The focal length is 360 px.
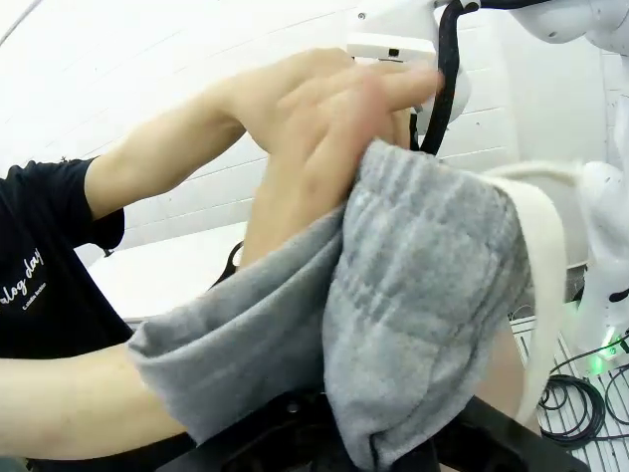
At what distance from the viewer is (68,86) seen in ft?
5.725

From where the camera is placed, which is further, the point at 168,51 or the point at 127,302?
the point at 168,51

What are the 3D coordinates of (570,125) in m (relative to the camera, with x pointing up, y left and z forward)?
(0.559, -1.290, 1.432)

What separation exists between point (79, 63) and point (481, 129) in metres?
2.284

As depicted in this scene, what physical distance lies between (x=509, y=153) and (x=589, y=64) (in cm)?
68.0

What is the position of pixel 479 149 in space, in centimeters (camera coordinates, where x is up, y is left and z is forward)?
(42.1, -80.0, 159.6)

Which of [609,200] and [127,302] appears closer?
[609,200]

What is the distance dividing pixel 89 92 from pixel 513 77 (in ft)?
7.616

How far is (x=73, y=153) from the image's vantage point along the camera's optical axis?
6.466 feet

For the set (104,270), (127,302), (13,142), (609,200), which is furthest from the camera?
(13,142)

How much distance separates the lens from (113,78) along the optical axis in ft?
5.587

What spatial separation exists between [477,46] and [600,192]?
1.203 metres

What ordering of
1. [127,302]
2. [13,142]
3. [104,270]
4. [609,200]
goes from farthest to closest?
1. [13,142]
2. [104,270]
3. [127,302]
4. [609,200]

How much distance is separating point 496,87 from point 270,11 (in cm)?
112.2

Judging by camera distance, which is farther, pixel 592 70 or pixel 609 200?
pixel 592 70

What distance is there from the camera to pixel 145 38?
62.29 inches

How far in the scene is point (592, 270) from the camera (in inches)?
22.28

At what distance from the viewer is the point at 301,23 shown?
4.889ft

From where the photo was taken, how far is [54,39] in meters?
1.590

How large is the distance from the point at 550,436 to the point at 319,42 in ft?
5.544

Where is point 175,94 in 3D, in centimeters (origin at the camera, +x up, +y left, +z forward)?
(75.3, 73.5, 171.5)

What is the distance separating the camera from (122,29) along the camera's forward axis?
1.560 m

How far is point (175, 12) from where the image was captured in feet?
4.942
